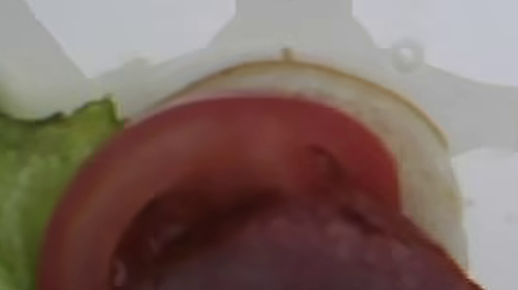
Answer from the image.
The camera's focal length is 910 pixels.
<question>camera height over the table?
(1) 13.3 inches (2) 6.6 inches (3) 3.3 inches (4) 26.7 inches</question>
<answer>2</answer>
